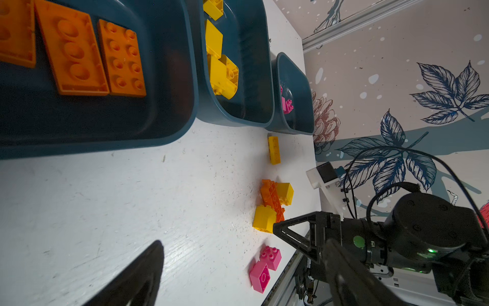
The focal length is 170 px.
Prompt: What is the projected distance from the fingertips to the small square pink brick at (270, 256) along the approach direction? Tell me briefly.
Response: That'd be 15.1 centimeters.

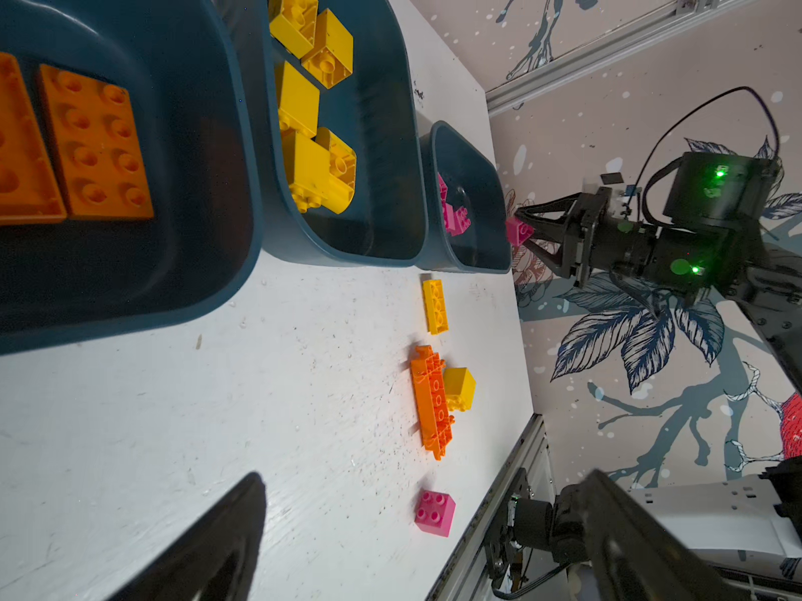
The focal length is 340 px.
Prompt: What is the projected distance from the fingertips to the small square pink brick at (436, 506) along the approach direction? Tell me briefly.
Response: That'd be 16.0 centimeters.

